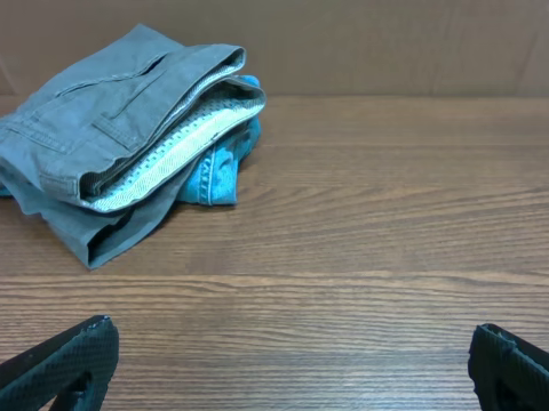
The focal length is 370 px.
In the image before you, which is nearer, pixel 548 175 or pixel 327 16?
pixel 548 175

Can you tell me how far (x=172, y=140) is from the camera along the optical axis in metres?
0.357

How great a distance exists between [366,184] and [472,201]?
0.114 metres

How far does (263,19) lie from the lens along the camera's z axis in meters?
0.537

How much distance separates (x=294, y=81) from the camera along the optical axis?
0.596 m

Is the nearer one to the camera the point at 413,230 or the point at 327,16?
the point at 413,230

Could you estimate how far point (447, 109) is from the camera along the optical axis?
0.563m

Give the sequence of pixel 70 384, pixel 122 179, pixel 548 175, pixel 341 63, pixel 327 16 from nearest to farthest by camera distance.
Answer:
1. pixel 70 384
2. pixel 122 179
3. pixel 548 175
4. pixel 327 16
5. pixel 341 63

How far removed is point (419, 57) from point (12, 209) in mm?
573

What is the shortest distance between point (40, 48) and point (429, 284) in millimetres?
630

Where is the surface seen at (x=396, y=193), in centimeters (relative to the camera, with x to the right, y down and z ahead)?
(13.3, -1.3, 39.7)

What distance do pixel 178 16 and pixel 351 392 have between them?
528 mm

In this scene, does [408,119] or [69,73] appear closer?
[69,73]

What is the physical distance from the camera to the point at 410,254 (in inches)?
12.91

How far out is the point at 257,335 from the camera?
0.888 ft

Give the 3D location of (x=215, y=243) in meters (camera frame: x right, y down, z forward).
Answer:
(-0.054, 0.035, 0.346)

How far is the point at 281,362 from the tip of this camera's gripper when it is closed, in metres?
0.175

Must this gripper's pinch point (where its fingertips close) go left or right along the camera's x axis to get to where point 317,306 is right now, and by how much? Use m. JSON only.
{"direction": "right", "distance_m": 0.029}

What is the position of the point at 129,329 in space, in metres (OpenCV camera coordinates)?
(-0.106, 0.091, 0.278)

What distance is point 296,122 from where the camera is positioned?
53.3 cm

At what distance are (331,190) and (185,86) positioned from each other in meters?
0.181

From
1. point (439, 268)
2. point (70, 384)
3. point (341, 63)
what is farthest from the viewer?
point (341, 63)

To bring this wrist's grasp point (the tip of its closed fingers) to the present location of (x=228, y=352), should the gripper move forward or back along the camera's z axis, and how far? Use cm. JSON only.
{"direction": "forward", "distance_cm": 16.6}

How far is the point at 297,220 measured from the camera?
1.205ft

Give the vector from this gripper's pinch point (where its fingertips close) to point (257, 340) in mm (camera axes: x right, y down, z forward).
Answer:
(-16, 63, 172)

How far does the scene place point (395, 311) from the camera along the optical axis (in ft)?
0.924

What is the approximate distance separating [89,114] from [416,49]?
46.7 centimetres
